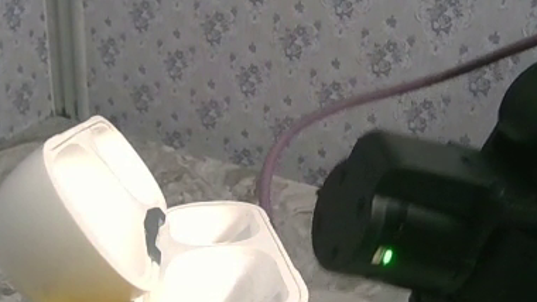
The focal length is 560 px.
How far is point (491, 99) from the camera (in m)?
0.66
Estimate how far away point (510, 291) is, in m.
0.26
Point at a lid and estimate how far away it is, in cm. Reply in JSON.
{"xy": [79, 210], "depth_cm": 6.2}
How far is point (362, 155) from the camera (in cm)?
26.0
